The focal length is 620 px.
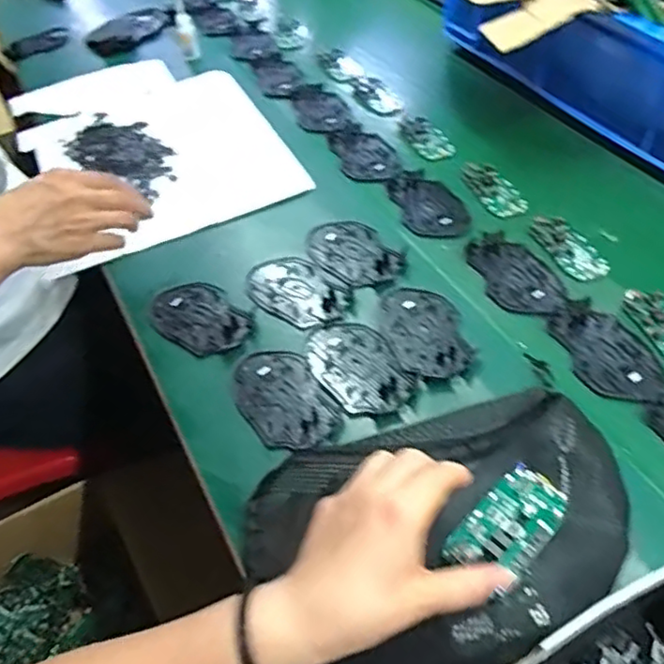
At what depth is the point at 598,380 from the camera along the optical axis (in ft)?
1.776

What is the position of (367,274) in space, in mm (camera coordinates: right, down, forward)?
(36, -59, 638)

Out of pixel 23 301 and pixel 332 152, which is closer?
pixel 23 301

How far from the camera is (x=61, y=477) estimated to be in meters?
0.872

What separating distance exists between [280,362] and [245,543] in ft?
0.567

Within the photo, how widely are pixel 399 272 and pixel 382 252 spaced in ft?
0.109

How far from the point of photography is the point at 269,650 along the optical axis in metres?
0.327

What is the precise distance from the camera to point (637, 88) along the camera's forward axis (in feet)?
2.273

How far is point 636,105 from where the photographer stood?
0.707 metres

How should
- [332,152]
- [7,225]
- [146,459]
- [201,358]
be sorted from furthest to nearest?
[146,459], [332,152], [201,358], [7,225]

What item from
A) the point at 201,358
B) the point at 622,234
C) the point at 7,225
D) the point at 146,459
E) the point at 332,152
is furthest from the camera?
the point at 146,459

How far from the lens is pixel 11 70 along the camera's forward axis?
3.207 ft

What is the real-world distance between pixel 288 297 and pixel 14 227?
0.249 m

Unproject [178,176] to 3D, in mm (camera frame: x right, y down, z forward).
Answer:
(-189, -192, 770)

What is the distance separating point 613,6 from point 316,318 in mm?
470

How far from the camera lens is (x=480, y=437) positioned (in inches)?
18.16

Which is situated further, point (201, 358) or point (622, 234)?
point (622, 234)

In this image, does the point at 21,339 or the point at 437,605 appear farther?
the point at 21,339

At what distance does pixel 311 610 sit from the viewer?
12.99 inches

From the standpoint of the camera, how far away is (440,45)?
0.996 m

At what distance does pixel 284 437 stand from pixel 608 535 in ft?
0.828

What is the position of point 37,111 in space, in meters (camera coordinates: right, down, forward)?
(-0.427, -0.320, 0.902)

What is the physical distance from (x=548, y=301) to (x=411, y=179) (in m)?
0.238
